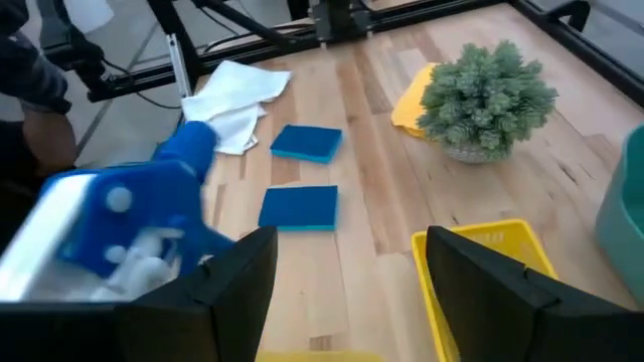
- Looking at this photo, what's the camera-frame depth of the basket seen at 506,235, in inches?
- Roughly 13.0 inches
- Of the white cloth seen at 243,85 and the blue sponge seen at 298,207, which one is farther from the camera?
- The white cloth
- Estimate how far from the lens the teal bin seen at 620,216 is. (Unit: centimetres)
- Roughly 29.2 centimetres
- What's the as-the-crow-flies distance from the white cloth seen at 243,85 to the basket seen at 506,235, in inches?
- Roughly 21.2 inches
